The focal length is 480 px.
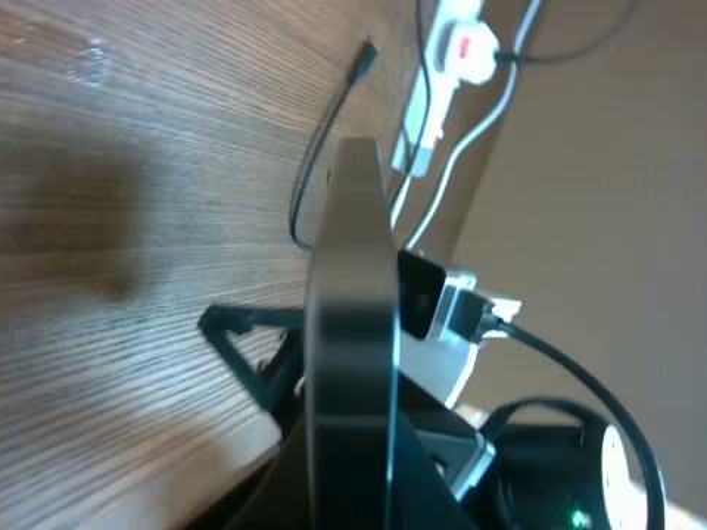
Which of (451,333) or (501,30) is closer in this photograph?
(451,333)

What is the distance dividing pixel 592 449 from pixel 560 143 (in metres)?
0.688

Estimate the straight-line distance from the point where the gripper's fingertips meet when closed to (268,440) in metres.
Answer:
0.433

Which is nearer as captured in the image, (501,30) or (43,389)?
(43,389)

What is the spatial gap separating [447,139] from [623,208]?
0.360 m

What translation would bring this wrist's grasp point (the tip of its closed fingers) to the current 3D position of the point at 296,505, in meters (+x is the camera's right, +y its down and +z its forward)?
(-0.006, -0.004, -0.036)

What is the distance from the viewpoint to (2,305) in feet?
0.648

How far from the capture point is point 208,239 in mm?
294

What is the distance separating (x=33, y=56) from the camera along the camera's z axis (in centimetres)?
17.3

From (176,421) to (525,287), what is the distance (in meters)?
0.682

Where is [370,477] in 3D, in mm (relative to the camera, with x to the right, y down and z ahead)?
(2, 27, 61)

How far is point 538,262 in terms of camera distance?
0.845m

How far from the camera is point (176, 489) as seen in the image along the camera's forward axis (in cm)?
37.4

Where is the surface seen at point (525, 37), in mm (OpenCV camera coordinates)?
(268, -356, 742)

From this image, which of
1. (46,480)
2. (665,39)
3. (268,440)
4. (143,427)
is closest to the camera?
(46,480)

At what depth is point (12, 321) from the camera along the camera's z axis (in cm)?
20.4

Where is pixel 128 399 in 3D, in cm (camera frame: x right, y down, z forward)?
(-13.6, 8.2, 28.6)

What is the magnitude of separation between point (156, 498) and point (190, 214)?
8.91 inches

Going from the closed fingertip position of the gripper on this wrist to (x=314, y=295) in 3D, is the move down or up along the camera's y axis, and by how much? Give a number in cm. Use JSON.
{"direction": "up", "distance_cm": 3.0}

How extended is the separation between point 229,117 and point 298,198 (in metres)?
0.105

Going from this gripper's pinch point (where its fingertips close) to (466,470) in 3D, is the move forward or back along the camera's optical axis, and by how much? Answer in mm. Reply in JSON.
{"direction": "forward", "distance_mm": 94}

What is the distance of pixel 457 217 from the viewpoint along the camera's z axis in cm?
83.5

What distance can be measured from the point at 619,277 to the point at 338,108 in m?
0.628

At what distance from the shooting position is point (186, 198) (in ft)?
0.868

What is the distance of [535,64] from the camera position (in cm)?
81.6

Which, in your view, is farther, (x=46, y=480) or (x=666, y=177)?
(x=666, y=177)

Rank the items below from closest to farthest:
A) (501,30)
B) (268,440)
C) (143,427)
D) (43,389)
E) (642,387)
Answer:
1. (43,389)
2. (143,427)
3. (268,440)
4. (501,30)
5. (642,387)
